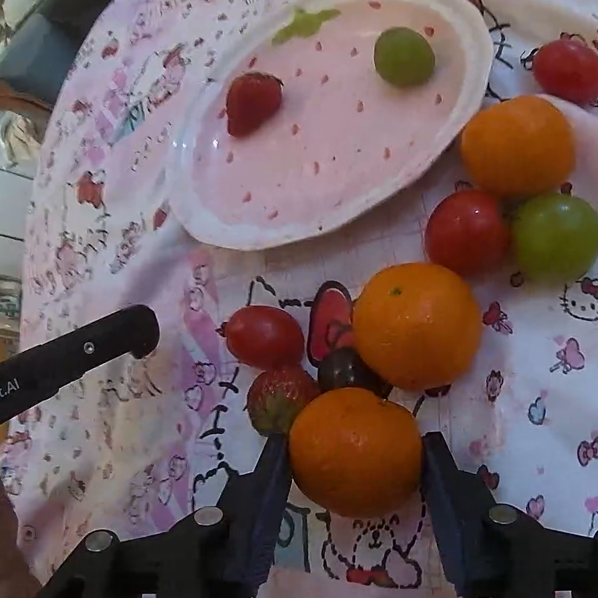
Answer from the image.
Sweeping your eyes right to left across the picture, which one do you see second, the orange at <356, 452> or the green grape at <556, 238>?
(A) the green grape (B) the orange
Answer:
(B) the orange
A puck slides from the green grape at <556, 238> horizontally toward the left border of the image. Will it go over the image's central vertical line?
(A) no (B) yes
Answer:
(B) yes
Reading the picture upward from its lower edge, which comes last, the strawberry at <281, 398> or the green grape at <556, 238>?
(A) the green grape (B) the strawberry
Answer:
(A) the green grape
